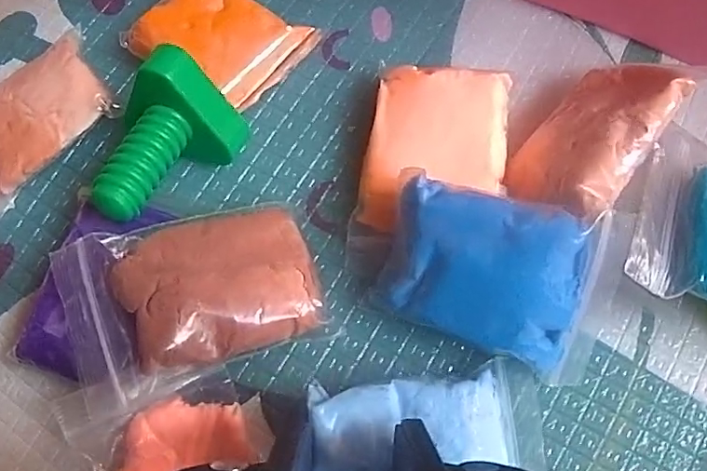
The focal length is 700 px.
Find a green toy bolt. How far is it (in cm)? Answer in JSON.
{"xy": [169, 131], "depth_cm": 19.8}
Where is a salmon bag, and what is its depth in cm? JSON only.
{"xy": [182, 439], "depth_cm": 18.1}
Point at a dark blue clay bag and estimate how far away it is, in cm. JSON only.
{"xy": [489, 271], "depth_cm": 17.0}
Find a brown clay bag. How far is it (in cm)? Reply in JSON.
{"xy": [214, 290], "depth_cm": 18.0}
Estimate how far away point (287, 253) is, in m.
0.189
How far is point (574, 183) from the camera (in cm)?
17.4
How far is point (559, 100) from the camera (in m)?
0.216
